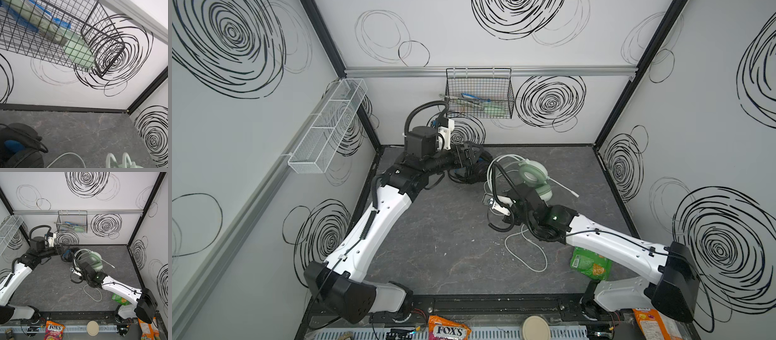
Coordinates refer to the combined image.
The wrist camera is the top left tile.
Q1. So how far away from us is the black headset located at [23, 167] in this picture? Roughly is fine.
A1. 38 centimeters

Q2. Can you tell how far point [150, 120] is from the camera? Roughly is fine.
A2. 85 centimeters

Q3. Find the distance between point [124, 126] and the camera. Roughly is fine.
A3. 80 centimeters

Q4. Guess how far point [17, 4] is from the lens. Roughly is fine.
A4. 25 centimeters

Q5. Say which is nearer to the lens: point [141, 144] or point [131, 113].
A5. Point [141, 144]

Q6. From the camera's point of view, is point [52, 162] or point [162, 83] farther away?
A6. Point [162, 83]

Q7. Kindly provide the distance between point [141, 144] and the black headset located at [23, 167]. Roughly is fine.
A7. 58 centimeters

